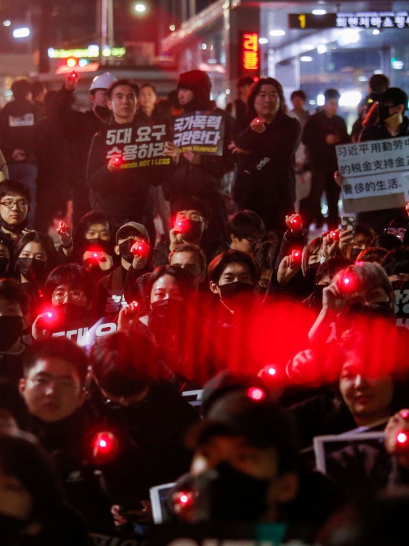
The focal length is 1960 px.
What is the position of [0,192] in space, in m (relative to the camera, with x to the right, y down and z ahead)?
(-1.41, -0.56, 13.55)

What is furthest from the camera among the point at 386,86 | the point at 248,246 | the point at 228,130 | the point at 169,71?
the point at 169,71

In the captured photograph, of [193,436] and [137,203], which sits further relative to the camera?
[137,203]

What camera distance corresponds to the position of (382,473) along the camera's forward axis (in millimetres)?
6453

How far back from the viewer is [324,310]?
8.60m

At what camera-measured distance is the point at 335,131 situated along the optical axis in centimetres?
2172

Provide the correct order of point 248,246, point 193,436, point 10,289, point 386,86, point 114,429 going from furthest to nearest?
point 386,86 → point 248,246 → point 10,289 → point 114,429 → point 193,436

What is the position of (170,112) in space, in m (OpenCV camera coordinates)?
(-0.37, -1.75, 21.30)

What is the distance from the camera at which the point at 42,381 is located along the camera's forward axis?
23.0ft

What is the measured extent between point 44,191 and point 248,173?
2.80m

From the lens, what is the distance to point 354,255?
1366cm

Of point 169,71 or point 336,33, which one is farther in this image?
point 169,71

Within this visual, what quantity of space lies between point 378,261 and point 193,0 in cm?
3995

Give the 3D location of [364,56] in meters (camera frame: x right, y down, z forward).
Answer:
(2.79, -3.77, 34.12)

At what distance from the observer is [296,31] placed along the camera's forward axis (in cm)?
3036

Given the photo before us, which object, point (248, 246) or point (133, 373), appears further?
point (248, 246)

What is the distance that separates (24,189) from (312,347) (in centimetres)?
597

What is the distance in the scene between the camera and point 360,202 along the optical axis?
16297 mm

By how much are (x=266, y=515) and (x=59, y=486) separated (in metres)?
0.73

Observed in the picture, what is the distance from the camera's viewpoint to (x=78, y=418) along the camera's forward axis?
7.14 metres

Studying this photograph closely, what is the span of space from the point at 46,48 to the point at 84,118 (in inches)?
1132

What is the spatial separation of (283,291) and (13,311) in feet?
7.61

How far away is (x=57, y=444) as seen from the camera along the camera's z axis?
6.93 m
